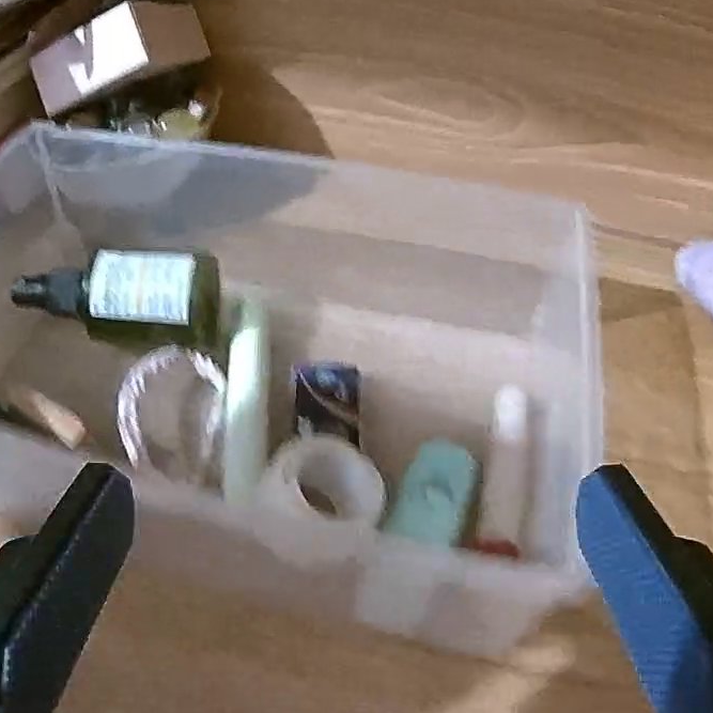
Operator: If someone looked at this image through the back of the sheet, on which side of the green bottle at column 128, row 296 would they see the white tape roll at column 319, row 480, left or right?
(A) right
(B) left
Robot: B
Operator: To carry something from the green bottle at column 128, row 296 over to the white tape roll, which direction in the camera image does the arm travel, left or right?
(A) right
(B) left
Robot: A
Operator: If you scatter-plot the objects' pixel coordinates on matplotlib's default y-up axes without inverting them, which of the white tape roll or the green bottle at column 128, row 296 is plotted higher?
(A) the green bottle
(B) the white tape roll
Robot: B
